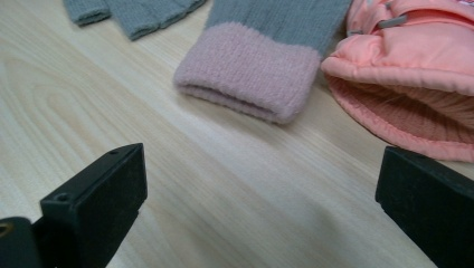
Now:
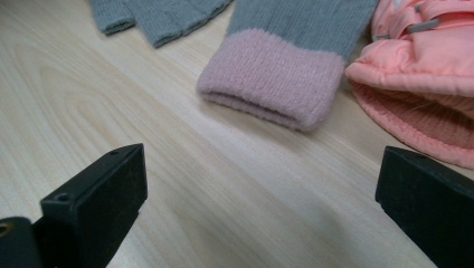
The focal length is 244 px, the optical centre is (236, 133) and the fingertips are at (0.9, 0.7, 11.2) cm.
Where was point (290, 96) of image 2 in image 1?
[266, 89]
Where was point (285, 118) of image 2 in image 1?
[262, 111]
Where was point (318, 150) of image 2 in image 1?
[294, 142]
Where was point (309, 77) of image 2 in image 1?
[285, 70]
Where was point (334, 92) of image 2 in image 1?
[310, 85]
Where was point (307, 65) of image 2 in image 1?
[284, 59]
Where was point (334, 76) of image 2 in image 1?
[310, 70]
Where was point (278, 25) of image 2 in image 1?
[256, 19]
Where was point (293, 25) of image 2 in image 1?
[271, 19]
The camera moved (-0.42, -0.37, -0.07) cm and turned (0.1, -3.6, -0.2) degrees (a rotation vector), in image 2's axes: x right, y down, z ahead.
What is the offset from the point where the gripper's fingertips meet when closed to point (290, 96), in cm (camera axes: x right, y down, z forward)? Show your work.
In image 1: (266, 89)
Lens distortion: small
Without the rotation = (266, 89) rotated by (-0.1, 3.6, 0.2) degrees = (282, 89)
Parallax in x = 282 - 290 = -8 px, too small to triangulate
Estimated depth ≈ 13.1 cm
Right of the camera = (x - centre x) * depth / focal length = (290 - 236) * 13.1 / 244 = 2.9 cm
Down from the camera = (y - centre y) * depth / focal length = (96 - 133) * 13.1 / 244 = -2.0 cm
From the fingertips = (right, down, depth) - fingertips = (2.9, -2.0, 13.1) - (0.9, 0.7, 11.2) = (2.0, -2.7, 1.9) cm
If I closed now, would that point be between the fingertips? no
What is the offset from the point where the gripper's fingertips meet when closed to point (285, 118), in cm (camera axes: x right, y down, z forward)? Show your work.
In image 1: (262, 111)
Lens distortion: small
Without the rotation = (262, 111) rotated by (-0.1, 3.6, 0.2) degrees = (278, 111)
Parallax in x = 278 - 285 = -7 px, too small to triangulate
Estimated depth ≈ 13.8 cm
Right of the camera = (x - centre x) * depth / focal length = (285 - 236) * 13.8 / 244 = 2.8 cm
Down from the camera = (y - centre y) * depth / focal length = (118 - 133) * 13.8 / 244 = -0.8 cm
From the fingertips = (right, down, depth) - fingertips = (2.8, -0.8, 13.8) - (0.9, 0.7, 11.2) = (1.9, -1.5, 2.6) cm
If I closed now, would that point be between the fingertips? no
